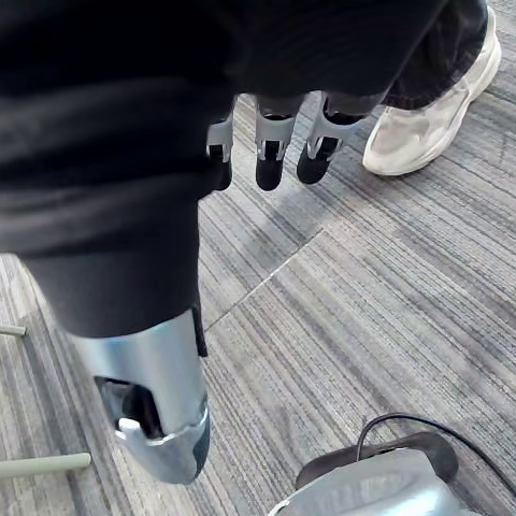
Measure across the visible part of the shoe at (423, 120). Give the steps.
Actual size: about 27.1 cm
Edge pixels: (372, 171), (499, 46)
Apparent size = sqrt((499 - 372)^2 + (171 - 46)^2) = 178 px
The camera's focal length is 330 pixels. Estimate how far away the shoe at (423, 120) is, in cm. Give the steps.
Distance from the camera = focal length * actual size / apparent size = 330 * 27.1 / 178 = 50.2 cm
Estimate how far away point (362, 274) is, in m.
0.491
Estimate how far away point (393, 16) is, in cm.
6.4
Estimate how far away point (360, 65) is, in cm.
7.2
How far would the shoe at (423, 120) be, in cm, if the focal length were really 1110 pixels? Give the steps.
Distance from the camera = focal length * actual size / apparent size = 1110 * 27.1 / 178 = 169.0 cm
